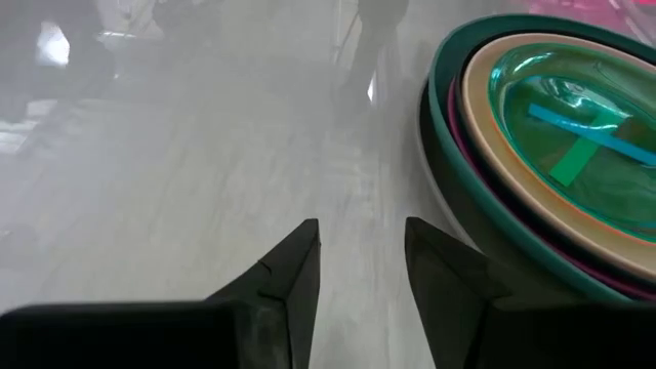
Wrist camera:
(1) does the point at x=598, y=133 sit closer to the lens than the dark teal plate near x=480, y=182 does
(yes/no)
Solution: no
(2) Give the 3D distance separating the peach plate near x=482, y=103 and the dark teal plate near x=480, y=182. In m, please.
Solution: 0.055 metres
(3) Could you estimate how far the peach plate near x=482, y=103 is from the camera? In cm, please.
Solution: 19.6 centimetres
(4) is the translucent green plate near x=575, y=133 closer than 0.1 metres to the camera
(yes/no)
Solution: no
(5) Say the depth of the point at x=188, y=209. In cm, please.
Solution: 18.7 centimetres
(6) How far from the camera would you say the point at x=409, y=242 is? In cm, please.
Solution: 9.9 centimetres
